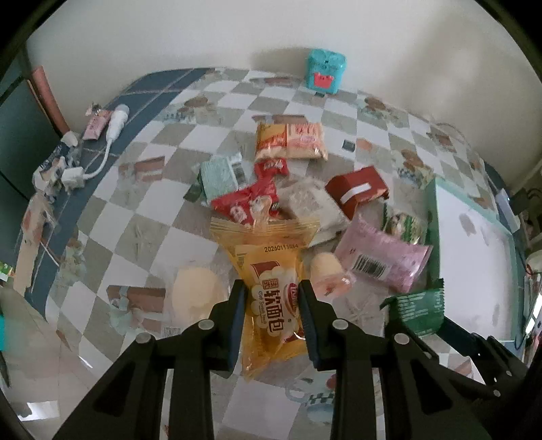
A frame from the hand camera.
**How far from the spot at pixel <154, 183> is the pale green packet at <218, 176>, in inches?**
Around 4.3 in.

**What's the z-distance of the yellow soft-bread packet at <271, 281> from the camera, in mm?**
Around 113 mm.

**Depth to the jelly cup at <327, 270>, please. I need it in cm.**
Around 18.1 cm.

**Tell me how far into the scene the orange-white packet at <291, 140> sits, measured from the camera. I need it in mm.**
Around 249 mm.

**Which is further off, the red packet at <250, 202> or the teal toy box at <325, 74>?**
The teal toy box.

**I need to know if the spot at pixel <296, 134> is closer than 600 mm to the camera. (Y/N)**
Y.

